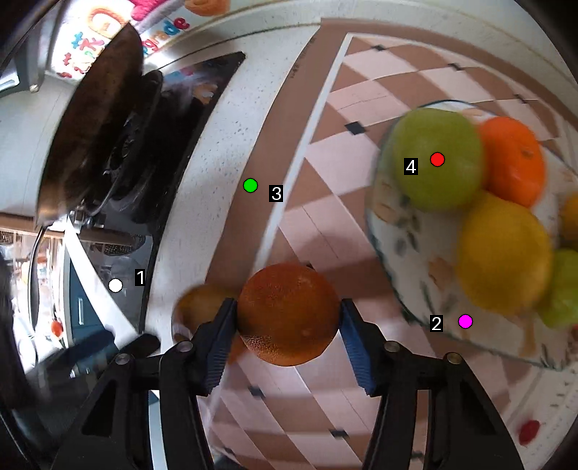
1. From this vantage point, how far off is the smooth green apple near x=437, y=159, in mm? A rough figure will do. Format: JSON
{"value_mm": 83}
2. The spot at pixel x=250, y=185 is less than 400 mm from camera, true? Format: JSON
{"value": true}
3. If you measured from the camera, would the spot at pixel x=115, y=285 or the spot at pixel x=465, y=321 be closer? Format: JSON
{"value": "spot at pixel x=465, y=321"}
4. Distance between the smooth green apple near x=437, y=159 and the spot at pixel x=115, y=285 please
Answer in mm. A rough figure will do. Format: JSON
{"value_mm": 406}
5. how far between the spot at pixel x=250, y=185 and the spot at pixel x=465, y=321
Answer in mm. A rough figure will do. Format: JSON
{"value_mm": 196}
